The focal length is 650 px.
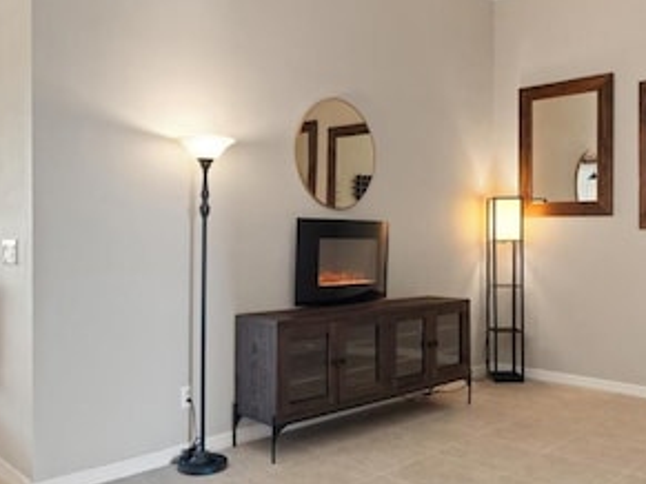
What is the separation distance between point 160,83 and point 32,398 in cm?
161

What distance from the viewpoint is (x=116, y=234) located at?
10.3 ft

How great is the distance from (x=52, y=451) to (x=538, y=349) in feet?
12.2

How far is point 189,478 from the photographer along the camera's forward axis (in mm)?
3097

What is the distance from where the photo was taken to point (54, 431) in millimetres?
2923

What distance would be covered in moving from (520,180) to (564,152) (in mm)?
438

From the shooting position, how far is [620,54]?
4.71 m

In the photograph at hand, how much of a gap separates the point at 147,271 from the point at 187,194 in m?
0.46

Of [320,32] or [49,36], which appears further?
[320,32]

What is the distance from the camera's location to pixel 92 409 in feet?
9.99

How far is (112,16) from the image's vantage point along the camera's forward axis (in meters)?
3.15

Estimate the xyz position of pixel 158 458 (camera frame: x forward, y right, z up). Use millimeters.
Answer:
(3255, -817, -1086)

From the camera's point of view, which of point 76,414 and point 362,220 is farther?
point 362,220

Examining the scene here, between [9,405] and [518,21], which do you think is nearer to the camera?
[9,405]

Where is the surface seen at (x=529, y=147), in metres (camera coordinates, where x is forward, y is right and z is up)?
(5.28, 1.72, 0.78)

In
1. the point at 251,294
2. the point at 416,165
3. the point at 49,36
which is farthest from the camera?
the point at 416,165

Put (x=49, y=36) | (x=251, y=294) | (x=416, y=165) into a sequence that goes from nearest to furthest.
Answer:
(x=49, y=36)
(x=251, y=294)
(x=416, y=165)

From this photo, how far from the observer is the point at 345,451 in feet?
11.4

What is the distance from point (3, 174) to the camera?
3.16 meters

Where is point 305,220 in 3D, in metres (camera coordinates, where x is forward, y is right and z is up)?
(3.92, -0.10, 0.12)

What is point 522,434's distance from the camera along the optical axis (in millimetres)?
3726

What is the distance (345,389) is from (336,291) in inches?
26.5

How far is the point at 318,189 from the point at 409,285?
1.14 metres
